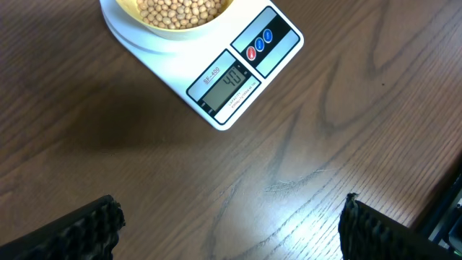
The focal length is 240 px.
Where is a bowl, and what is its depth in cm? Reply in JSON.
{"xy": [183, 35], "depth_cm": 22.1}
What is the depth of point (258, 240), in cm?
26.7
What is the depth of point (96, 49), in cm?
27.1
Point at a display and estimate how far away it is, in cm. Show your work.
Pixel: (232, 81)
Endpoints: (208, 105), (240, 72)
Apparent span = sqrt((240 - 208)**2 + (105 - 72)**2) = 46 px
Actual span ~ 5.1 cm
Depth = focal length * actual span / apparent span = 240 * 5.1 / 46 = 26.6 cm
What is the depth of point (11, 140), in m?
0.254
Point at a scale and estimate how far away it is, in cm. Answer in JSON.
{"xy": [219, 68], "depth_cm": 26.0}
